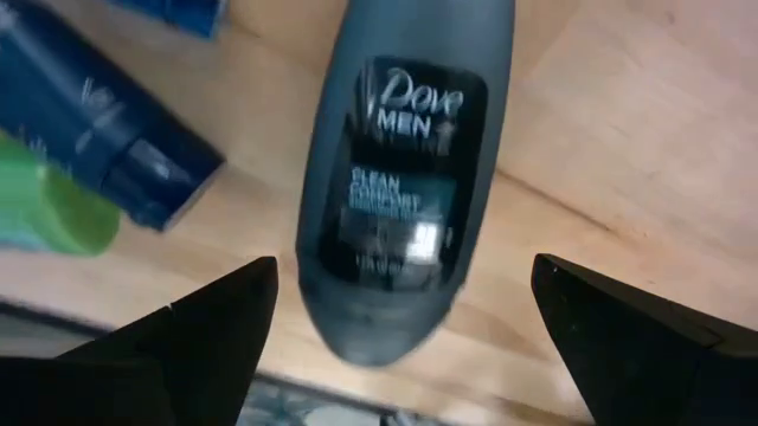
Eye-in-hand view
| claw tip to the grey oval bottle @ x=398, y=178 distance | 1.5 in. |
